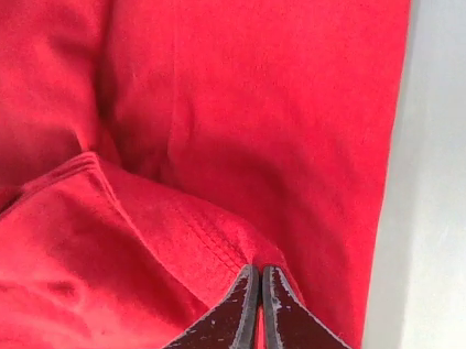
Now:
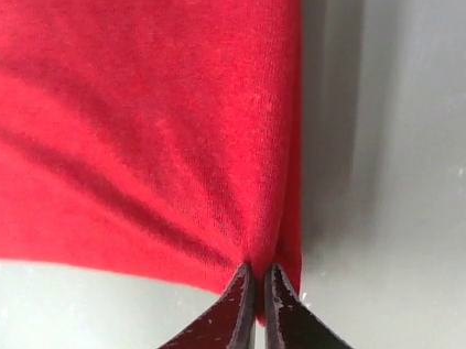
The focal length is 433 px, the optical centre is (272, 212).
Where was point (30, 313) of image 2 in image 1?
out of view
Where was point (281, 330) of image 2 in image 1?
on the gripper
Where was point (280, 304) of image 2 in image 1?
on the gripper
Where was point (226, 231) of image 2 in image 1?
hidden
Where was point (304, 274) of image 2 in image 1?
out of view
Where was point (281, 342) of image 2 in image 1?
on the gripper
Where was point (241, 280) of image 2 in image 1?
on the gripper
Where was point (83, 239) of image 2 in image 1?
out of view
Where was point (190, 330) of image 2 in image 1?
on the gripper
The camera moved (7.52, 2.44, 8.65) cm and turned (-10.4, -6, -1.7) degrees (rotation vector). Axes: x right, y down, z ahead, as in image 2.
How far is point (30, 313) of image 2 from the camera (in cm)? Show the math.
Match in image 1: out of view, so can't triangulate
Depth ~ 22.8 cm
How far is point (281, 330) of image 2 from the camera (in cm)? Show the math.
Match in image 1: it moves with the camera, so can't triangulate
Depth ~ 8.9 cm
